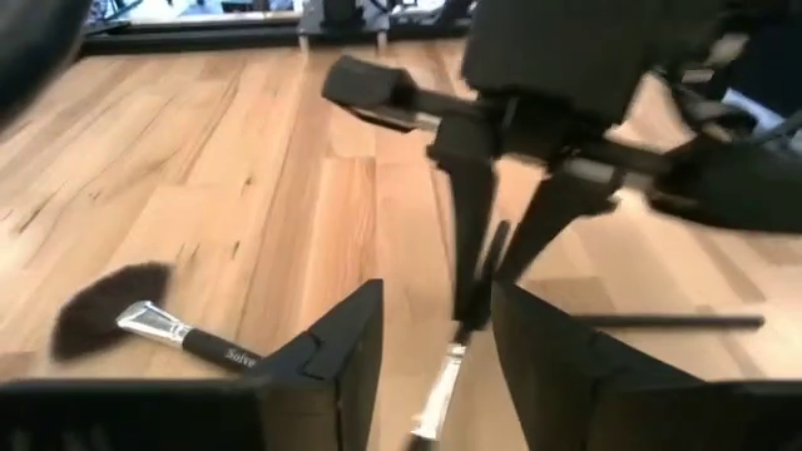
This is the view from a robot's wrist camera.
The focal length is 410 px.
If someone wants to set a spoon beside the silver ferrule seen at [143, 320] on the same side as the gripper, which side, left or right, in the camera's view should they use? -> right
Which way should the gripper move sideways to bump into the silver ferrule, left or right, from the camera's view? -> left
